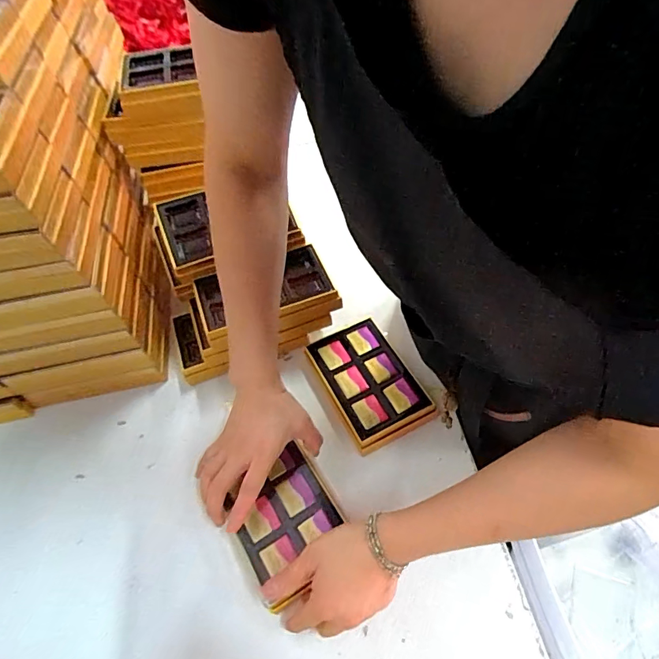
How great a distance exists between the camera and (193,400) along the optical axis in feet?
1.966

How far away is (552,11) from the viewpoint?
0.137m

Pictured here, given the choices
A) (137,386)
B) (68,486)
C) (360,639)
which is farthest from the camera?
(137,386)

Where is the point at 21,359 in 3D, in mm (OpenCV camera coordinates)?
(-351, 45, 563)

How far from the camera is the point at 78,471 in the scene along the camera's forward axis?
557 mm

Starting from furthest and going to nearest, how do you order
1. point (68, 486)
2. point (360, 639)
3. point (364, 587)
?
point (68, 486)
point (360, 639)
point (364, 587)

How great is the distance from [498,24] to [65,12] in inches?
27.00

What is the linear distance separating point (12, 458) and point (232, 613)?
35.4cm

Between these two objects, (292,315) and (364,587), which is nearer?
(364,587)

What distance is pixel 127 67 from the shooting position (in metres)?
0.631

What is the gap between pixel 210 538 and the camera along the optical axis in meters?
0.470

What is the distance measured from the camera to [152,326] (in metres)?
0.624

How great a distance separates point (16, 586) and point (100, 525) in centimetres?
9.0

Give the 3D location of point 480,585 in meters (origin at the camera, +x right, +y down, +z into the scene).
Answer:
(0.154, 0.262, 0.393)

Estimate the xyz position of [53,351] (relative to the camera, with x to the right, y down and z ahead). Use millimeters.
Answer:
(-314, 34, 560)

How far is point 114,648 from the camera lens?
0.417 m

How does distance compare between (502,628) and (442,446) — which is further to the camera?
(442,446)

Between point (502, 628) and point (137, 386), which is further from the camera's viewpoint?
point (137, 386)

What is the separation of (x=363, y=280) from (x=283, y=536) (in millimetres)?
362

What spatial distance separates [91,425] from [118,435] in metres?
0.042

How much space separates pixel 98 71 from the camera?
683 mm

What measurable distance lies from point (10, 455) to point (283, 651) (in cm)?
42.5

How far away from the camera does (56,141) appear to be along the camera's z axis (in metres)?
0.518
